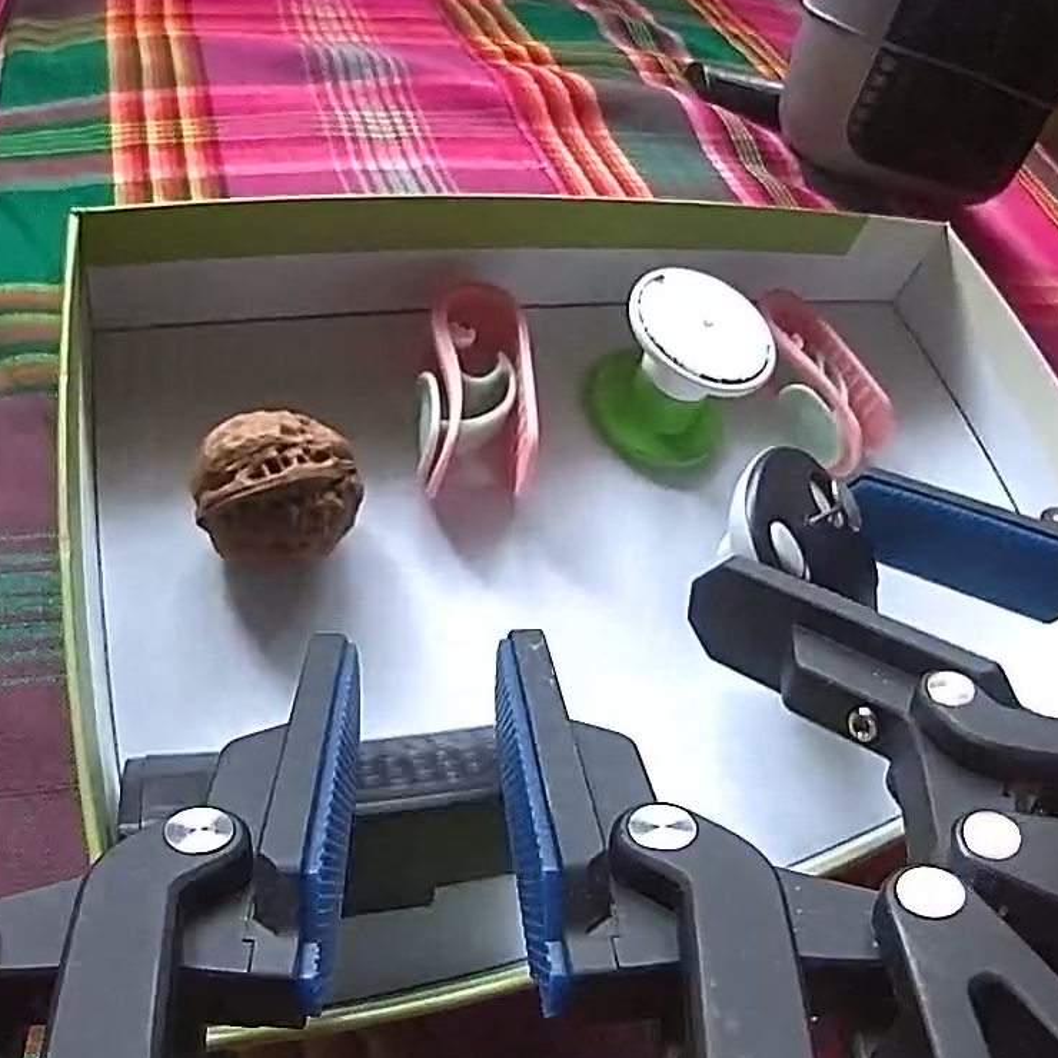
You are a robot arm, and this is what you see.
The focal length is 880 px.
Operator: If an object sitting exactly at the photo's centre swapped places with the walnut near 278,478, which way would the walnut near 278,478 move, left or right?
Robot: Right.
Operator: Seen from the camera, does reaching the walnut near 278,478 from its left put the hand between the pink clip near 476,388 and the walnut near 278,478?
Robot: No.
